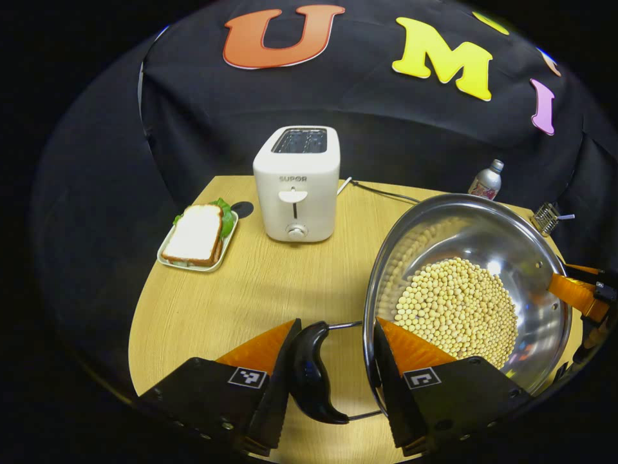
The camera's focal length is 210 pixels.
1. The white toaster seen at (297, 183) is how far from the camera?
About 214 millimeters.
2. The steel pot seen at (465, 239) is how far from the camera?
About 177 millimeters.
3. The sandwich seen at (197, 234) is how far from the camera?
About 270 millimeters.
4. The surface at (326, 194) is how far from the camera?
About 227 millimeters.
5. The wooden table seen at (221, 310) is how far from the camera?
About 228 millimeters.
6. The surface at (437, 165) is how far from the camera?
About 450 millimeters.
